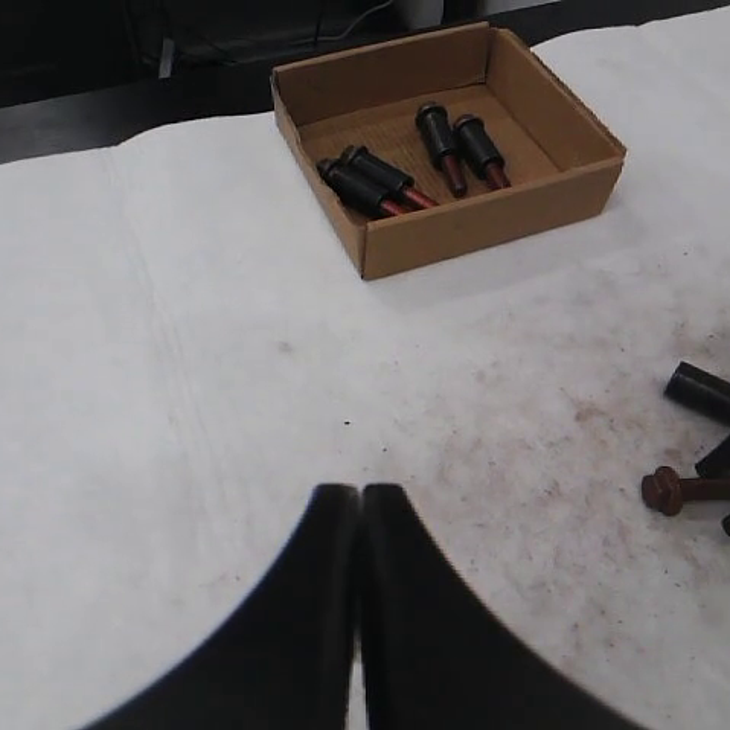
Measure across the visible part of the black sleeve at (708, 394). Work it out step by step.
Physical span ≈ 1.8 cm
Opposite edges: (700, 412), (717, 376)
Span in the image = √((717 - 700)² + (412 - 376)²) = 40 px
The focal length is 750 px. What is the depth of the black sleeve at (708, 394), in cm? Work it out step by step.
Depth = focal length × physical span / span in the image = 750 × 1.8 / 40 = 33.8 cm
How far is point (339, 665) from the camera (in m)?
0.071
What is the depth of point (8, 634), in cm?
28.4
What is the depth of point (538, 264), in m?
0.412
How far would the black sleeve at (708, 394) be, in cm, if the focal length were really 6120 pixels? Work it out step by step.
Depth = focal length × physical span / span in the image = 6120 × 1.8 / 40 = 275.4 cm
